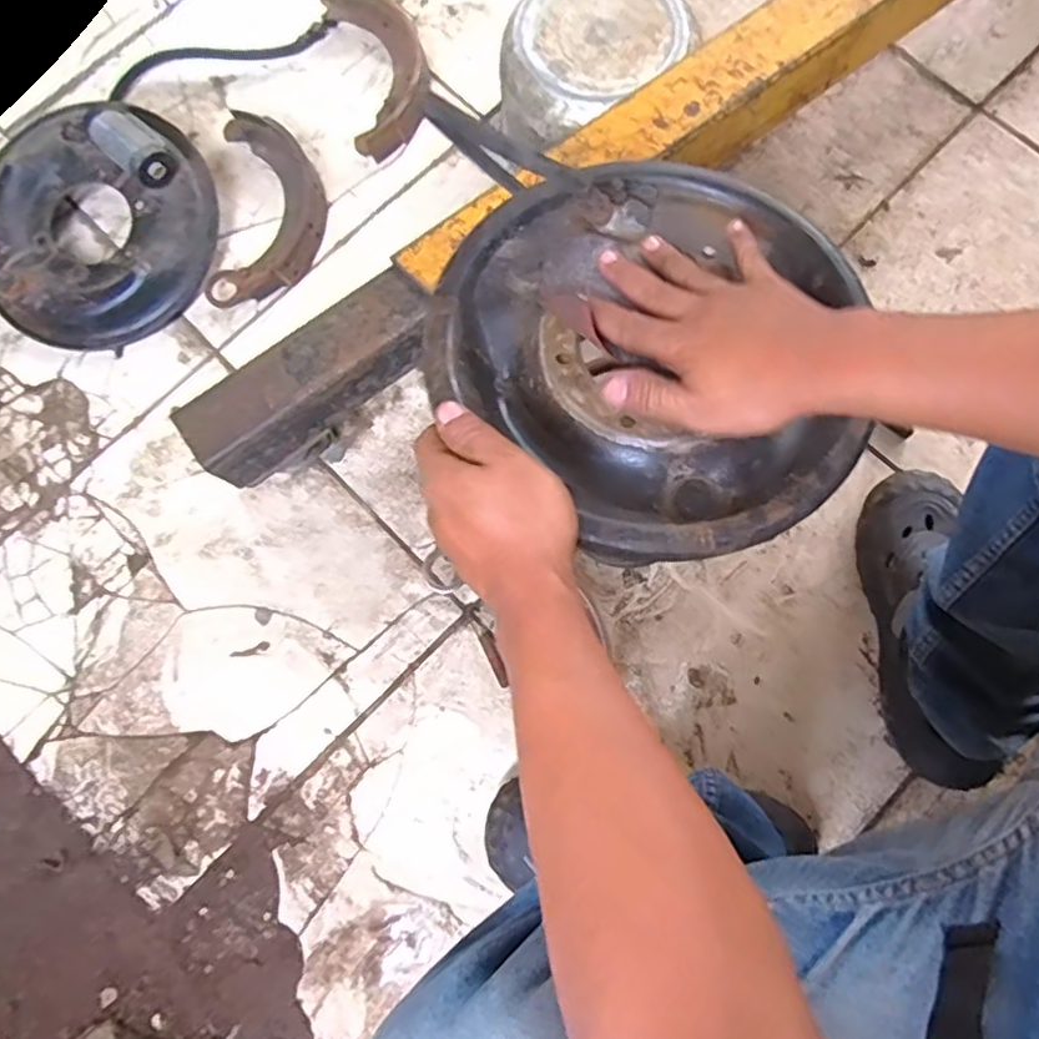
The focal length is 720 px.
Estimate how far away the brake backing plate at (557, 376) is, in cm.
43.4
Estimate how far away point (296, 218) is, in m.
0.797
